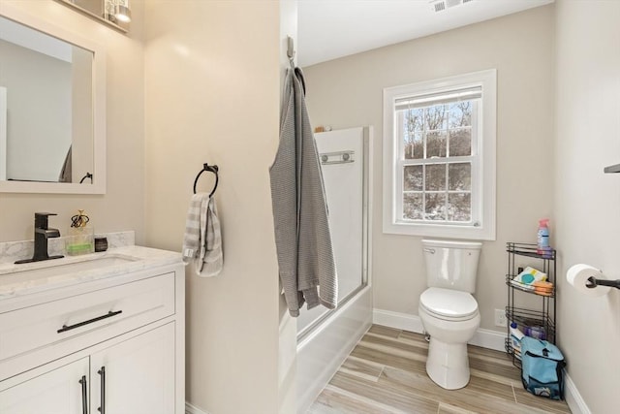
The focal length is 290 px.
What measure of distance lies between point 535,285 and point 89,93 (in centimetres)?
283

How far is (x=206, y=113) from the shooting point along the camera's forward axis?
4.64 feet

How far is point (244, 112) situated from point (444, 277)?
1860mm

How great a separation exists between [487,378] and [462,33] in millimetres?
2470

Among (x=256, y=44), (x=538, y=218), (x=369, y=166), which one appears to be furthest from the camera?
(x=369, y=166)

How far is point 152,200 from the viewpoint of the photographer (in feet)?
5.44

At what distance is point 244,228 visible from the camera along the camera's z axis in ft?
4.35

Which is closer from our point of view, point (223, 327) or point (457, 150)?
point (223, 327)

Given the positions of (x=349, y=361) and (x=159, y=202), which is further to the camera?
(x=349, y=361)

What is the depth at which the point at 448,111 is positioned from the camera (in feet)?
7.75

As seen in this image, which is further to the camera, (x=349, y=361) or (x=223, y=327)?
(x=349, y=361)

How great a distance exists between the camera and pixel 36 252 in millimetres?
1231

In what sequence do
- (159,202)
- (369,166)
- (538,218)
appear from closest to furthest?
(159,202) < (538,218) < (369,166)

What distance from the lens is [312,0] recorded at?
6.34 feet

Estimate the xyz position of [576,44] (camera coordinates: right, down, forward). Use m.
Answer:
(1.46, -0.89, 1.57)

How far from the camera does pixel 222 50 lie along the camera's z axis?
4.42ft

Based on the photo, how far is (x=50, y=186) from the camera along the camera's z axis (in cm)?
132

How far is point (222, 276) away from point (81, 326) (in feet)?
1.79

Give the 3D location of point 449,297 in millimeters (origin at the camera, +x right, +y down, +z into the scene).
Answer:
(966, 622, 1972)

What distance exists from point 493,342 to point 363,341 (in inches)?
38.3

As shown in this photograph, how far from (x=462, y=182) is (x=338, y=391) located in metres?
1.78

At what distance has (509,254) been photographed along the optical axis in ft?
6.91

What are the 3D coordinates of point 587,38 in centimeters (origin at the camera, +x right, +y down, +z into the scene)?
(140, -85, 144)
